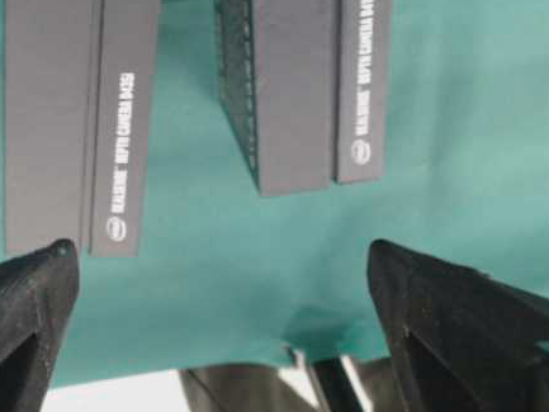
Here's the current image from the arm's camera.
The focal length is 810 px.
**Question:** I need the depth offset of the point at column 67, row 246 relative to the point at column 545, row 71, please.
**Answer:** -30.1 cm.

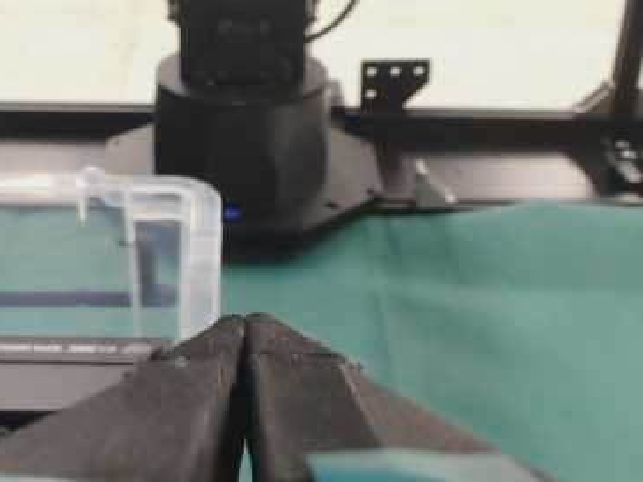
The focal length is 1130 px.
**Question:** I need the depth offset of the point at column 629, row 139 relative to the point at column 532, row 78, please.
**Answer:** -174.5 cm.

